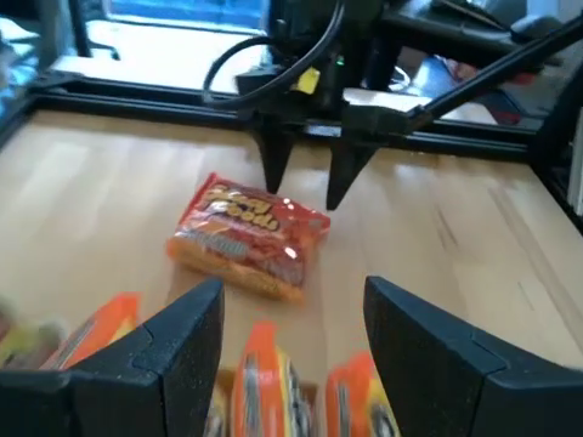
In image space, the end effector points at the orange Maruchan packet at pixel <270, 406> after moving down.
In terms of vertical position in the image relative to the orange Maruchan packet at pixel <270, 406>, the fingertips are further up.
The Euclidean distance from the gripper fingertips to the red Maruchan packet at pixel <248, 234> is 25 cm.
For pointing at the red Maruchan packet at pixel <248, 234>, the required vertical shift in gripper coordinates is down.
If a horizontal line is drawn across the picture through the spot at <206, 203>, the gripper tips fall below it.
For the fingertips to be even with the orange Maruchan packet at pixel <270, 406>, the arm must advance 5 cm.
